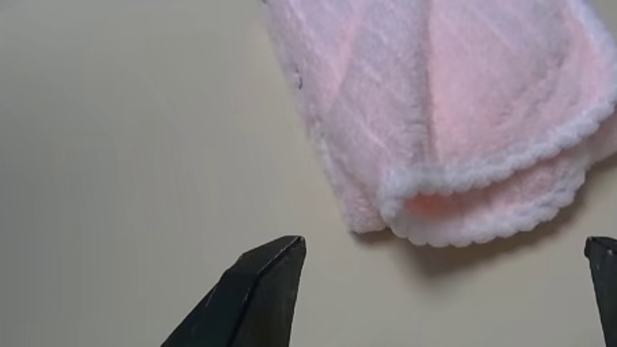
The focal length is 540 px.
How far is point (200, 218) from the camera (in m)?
0.20
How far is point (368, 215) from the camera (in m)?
0.20
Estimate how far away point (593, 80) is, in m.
0.21
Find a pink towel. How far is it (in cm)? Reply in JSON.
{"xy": [444, 87], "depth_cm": 20.3}
